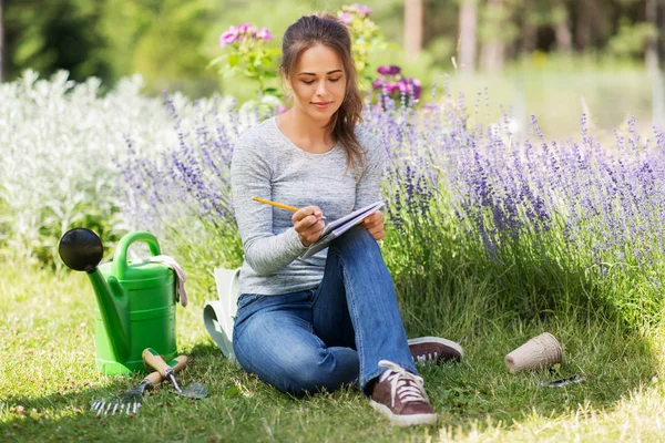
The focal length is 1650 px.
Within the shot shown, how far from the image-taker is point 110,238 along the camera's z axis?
373 inches

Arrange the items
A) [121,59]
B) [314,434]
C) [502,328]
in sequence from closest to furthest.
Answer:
[314,434]
[502,328]
[121,59]

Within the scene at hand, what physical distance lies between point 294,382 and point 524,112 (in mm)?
17231

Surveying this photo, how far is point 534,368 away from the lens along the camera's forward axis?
18.1 feet

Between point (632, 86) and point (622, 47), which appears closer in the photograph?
point (632, 86)

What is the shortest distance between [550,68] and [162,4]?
11089 mm

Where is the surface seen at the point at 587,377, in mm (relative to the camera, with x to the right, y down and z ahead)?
(847, 516, 5453)

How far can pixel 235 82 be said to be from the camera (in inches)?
1017

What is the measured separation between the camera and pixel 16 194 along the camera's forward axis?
906 centimetres

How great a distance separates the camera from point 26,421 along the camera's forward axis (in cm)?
485

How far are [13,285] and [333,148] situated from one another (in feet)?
11.2

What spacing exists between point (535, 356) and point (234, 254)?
2178 millimetres

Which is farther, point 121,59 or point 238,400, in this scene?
point 121,59

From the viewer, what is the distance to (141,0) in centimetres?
4737

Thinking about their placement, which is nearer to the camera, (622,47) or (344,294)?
(344,294)

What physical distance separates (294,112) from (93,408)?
1173 millimetres

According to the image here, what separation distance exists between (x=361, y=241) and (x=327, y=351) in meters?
0.37

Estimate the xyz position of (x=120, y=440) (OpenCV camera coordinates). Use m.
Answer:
(-0.59, 0.61, 4.58)

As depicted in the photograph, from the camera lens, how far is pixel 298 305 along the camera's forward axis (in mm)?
5418

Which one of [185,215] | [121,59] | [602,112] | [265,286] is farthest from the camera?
[121,59]

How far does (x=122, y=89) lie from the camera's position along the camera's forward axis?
11.3m

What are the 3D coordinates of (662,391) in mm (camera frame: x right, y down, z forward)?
(1035, 534, 5164)

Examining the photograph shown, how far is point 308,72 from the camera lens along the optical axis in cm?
515
